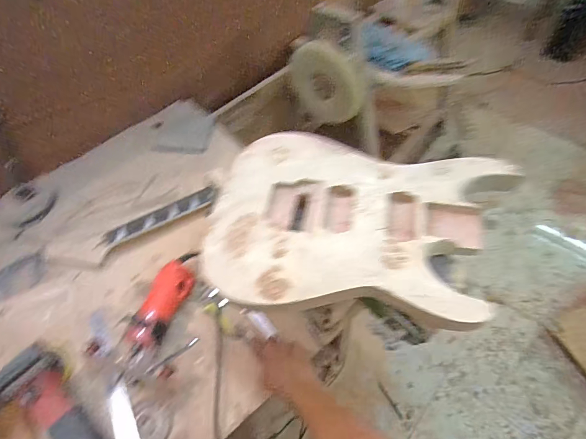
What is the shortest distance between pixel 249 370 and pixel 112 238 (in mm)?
435

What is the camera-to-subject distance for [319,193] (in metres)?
0.511

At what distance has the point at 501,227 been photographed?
1.663 metres

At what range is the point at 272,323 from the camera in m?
0.721

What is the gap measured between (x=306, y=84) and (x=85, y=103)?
2.195 ft

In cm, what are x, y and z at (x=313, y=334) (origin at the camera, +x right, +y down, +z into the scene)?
(4.0, 23.0, 70.6)

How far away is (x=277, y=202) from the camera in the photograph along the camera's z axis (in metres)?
0.513

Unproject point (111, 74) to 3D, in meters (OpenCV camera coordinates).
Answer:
(-0.514, -0.412, 1.001)

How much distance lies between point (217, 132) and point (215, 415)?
0.739 m

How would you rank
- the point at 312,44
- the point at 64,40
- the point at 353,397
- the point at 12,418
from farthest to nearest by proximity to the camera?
the point at 353,397
the point at 312,44
the point at 64,40
the point at 12,418

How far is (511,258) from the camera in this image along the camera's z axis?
4.459ft

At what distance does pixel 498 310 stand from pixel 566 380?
11.17 inches

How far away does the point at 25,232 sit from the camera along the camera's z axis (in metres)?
0.902

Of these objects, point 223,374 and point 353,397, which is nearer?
point 223,374

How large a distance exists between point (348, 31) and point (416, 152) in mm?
857

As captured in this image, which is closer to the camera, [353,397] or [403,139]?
[353,397]

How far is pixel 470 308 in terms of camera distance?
0.440m

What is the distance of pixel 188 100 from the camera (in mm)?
1190

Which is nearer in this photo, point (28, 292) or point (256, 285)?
point (256, 285)

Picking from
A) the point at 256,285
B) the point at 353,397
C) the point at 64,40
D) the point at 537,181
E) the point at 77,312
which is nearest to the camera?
the point at 256,285

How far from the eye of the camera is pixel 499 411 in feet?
3.857

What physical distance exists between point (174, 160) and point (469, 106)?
167.5 centimetres

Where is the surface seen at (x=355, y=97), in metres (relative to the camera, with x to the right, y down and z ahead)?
(0.199, -0.392, 1.129)
